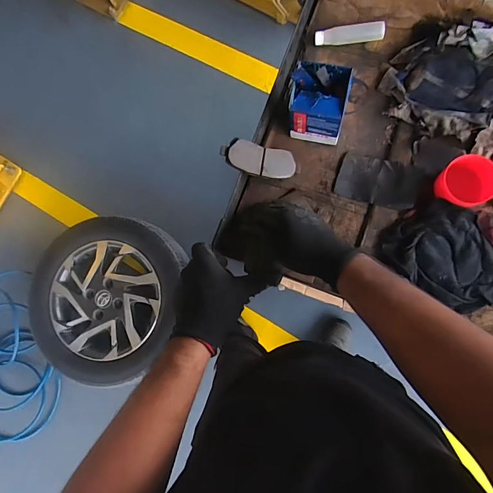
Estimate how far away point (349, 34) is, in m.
0.584
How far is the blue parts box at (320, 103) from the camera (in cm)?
53.8
